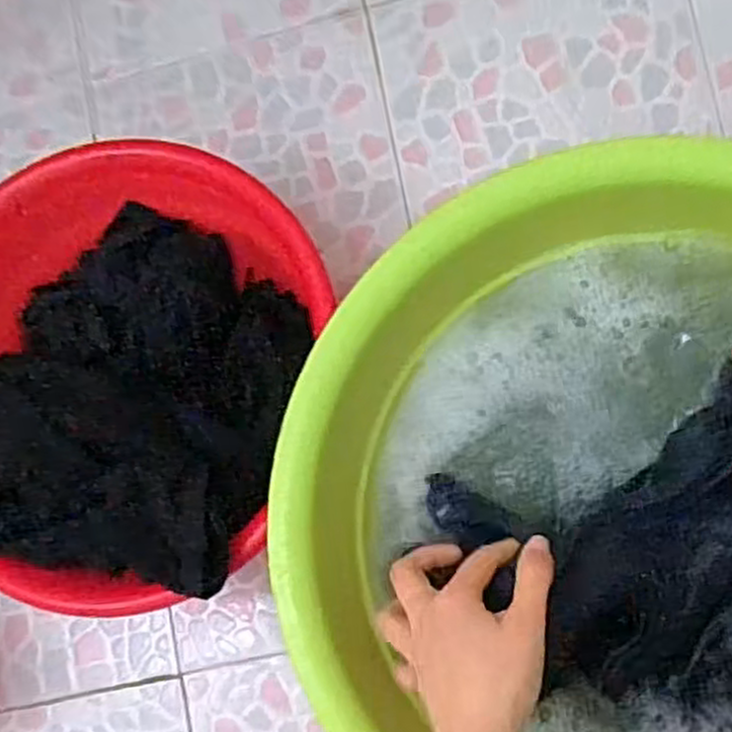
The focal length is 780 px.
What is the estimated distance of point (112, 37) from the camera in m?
0.898

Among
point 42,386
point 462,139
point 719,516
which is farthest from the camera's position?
point 462,139

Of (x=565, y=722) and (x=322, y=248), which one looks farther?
(x=322, y=248)

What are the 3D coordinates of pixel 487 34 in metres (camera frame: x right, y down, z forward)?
(0.123, -0.302, 0.780)

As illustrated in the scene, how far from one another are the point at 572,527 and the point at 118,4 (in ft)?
2.333

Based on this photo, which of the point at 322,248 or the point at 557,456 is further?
the point at 322,248

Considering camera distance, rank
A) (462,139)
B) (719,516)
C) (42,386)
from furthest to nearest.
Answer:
(462,139)
(42,386)
(719,516)

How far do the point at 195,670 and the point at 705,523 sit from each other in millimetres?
481

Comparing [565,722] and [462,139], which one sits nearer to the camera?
[565,722]

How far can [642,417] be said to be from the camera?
0.538 meters

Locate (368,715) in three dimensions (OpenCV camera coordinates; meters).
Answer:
(0.003, 0.240, 0.506)

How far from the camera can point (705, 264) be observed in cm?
53.9

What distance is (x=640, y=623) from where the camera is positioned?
51.6cm

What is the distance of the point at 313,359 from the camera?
0.542m

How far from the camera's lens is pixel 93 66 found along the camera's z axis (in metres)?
0.898

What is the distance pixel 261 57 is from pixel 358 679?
0.613m

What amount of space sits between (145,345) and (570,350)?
361 millimetres

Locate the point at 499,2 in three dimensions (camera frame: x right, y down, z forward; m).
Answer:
(0.135, -0.333, 0.785)

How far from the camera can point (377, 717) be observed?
508 mm

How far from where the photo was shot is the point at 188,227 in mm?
747

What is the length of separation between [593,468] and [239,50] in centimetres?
56.3

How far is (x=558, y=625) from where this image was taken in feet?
1.744

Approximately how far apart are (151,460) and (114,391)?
0.071 meters
